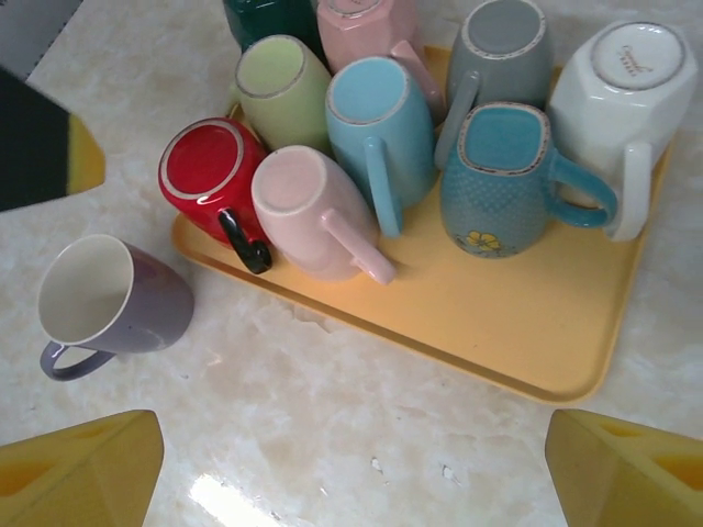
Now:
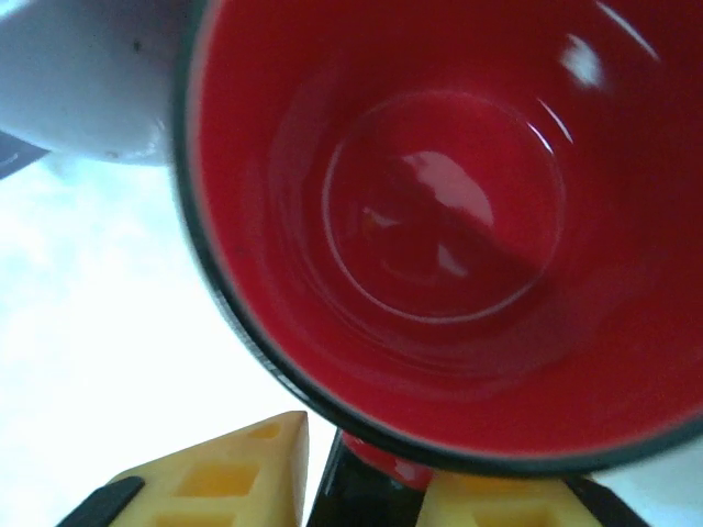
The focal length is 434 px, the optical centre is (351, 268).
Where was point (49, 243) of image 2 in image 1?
[117, 386]
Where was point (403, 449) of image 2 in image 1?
on the gripper
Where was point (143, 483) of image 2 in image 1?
on the gripper
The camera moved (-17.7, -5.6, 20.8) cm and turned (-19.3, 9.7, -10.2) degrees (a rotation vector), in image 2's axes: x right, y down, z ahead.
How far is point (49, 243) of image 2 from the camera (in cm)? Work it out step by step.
Match in image 1: (117, 386)
Lens distortion: small
With the camera's turn undone = (117, 386) rotated by (19.3, -9.7, 10.2) degrees = (11, 188)
Shift in y = 188 - 243 = -55 px
Pixels from centre = 188 - 268 = -80 px
Depth = (focal length * move down - pixels from centre * move ahead) / shift = (434 * (-5.6) - (-80) * 20.8) / (-55) = (-2430.4 - (-1664)) / (-55) = -766.4 / (-55) = 13.9 cm
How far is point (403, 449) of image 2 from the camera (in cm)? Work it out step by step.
Match in image 1: it moves with the camera, so can't triangulate
Depth by eye ~ 5.3 cm
